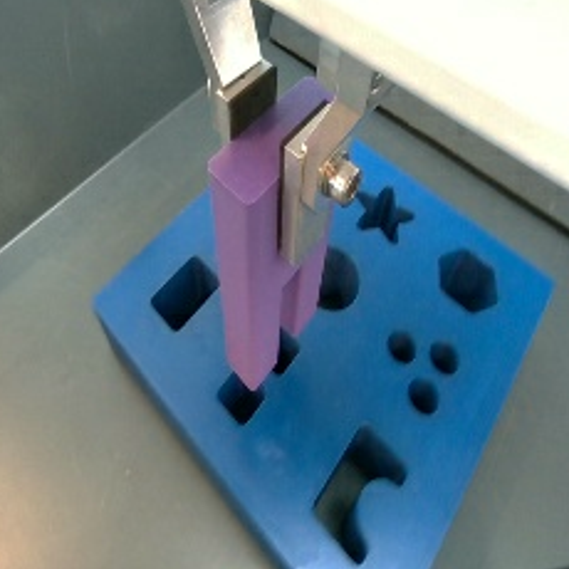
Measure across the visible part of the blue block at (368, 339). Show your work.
Actual size ≈ 23.0 cm
Edges: (218, 483), (481, 232)
Apparent size = √((481 − 218)² + (483 − 232)²) = 364 px
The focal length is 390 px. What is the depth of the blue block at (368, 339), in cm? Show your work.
Depth = focal length × actual size ÷ apparent size = 390 × 23.0 ÷ 364 = 24.6 cm
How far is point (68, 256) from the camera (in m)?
0.338
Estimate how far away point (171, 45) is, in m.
0.401
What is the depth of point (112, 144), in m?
0.388
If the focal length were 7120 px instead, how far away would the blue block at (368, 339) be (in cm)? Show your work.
Depth = focal length × actual size ÷ apparent size = 7120 × 23.0 ÷ 364 = 449.9 cm
